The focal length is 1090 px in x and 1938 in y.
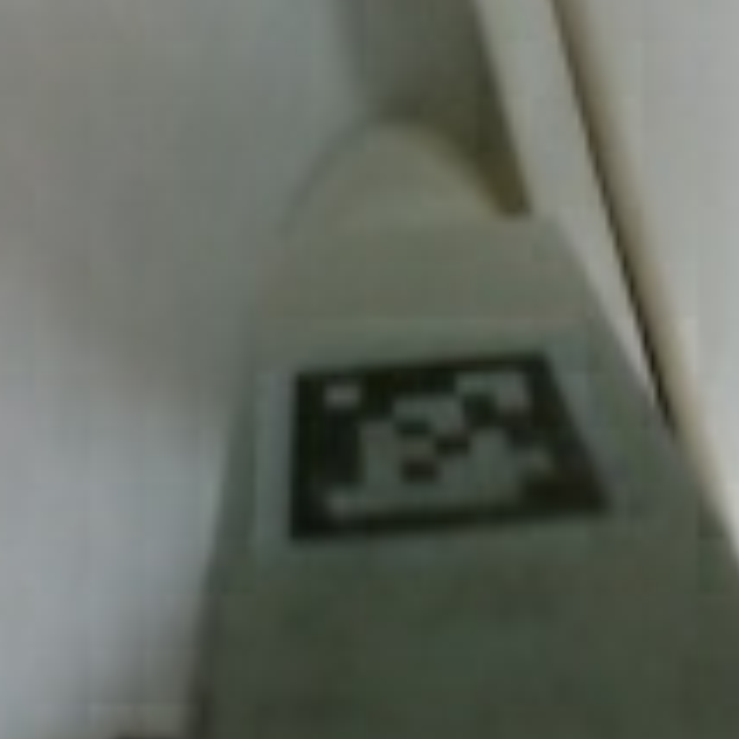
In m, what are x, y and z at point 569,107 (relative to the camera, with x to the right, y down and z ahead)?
(0.020, -0.015, 0.110)

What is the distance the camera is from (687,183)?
11.0 cm

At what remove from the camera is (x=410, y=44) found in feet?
0.429

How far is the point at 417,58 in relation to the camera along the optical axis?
0.131 meters

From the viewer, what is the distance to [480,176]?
0.427ft

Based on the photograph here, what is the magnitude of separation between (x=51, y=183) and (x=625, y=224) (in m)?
0.068

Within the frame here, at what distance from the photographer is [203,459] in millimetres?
138

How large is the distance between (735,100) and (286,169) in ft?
0.173

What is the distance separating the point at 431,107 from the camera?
0.132 meters

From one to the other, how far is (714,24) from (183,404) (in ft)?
0.224

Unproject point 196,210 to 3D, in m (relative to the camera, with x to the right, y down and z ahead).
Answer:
(-0.021, -0.011, 0.133)

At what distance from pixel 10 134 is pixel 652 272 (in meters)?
0.076

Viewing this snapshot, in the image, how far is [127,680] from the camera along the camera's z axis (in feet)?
0.467

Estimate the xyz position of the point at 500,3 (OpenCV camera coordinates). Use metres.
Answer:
(0.013, -0.021, 0.108)

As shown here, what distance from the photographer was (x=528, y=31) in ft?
0.355

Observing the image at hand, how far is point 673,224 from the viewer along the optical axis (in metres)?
0.111
